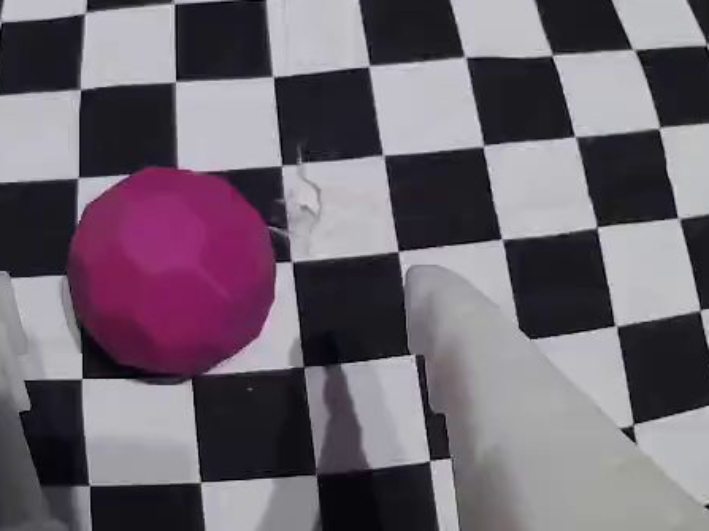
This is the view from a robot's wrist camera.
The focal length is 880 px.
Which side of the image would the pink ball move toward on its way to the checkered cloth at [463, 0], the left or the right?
Right.
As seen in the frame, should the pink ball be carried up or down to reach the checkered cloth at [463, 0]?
Up.
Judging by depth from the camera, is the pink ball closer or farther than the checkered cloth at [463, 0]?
Closer.
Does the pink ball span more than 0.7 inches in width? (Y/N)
Y.
